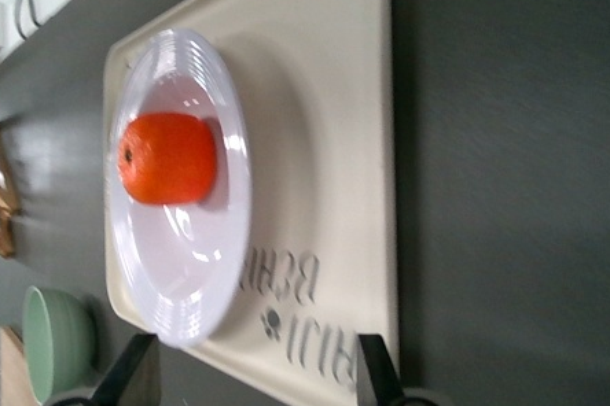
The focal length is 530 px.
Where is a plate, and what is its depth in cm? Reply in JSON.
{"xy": [180, 251], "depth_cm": 42.7}
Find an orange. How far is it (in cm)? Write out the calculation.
Pixel: (168, 148)
Edges: (117, 158), (215, 158)
Span in pixels = 215 - 117 = 98 px
Actual span ≈ 6.7 cm
Depth = focal length × actual span / span in pixels = 530 × 6.7 / 98 = 36.2 cm
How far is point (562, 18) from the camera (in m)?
0.191
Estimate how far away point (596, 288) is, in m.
0.182
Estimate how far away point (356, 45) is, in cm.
27.1
